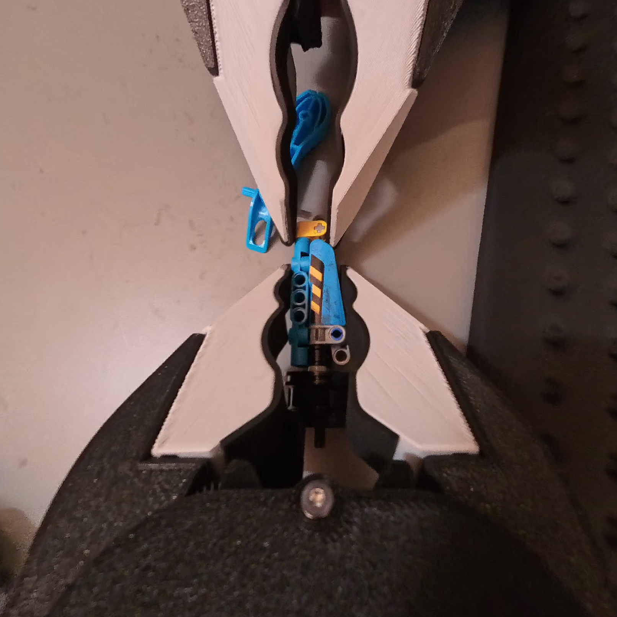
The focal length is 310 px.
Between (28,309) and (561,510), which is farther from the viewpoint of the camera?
(28,309)

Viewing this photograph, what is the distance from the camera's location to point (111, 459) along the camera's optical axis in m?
0.064

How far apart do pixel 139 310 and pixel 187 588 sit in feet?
0.468

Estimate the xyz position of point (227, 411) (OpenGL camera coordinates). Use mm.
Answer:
(-18, -23, -72)

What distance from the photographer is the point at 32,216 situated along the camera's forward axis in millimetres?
181

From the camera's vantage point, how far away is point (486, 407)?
7.0 centimetres

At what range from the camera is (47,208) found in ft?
0.594

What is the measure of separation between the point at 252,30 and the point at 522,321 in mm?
143

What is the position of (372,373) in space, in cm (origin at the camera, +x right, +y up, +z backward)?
(1.7, -1.7, -8.0)

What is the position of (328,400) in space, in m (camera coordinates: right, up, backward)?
(0.009, -0.035, -0.119)

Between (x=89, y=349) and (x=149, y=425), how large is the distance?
0.119 metres

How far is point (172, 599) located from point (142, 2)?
0.311 meters

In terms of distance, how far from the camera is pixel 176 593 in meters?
0.044

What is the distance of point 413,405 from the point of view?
7.1 centimetres

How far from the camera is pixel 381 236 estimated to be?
157mm

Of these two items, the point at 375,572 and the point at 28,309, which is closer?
the point at 375,572

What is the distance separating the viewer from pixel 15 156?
191 millimetres

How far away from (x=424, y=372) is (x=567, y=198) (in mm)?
120

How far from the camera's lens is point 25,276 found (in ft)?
0.569

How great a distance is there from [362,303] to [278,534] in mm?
73
